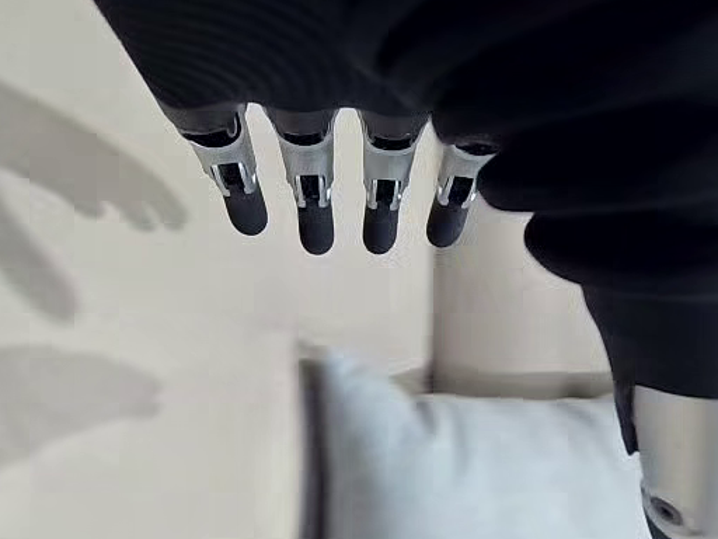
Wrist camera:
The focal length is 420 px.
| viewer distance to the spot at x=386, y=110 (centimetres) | 8.8 |
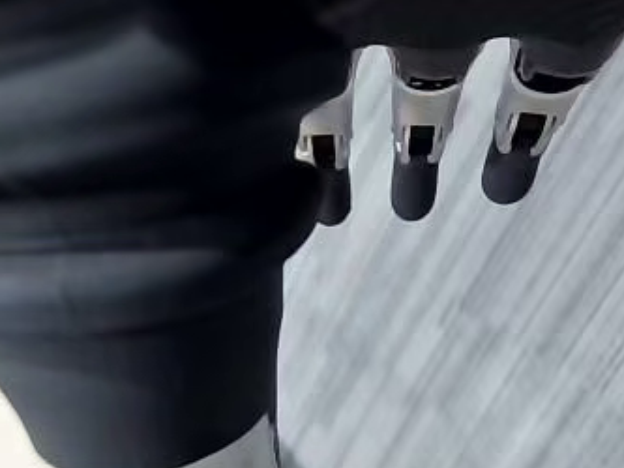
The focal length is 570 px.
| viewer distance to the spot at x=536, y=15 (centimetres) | 7.7 |
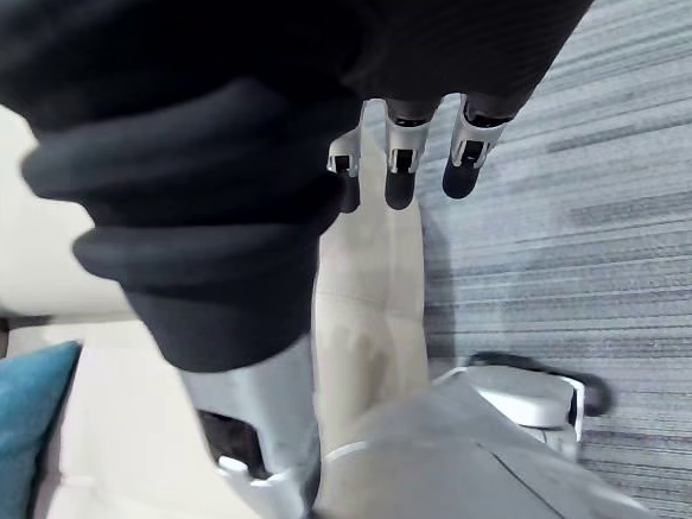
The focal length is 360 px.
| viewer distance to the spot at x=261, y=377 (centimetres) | 6.3 |
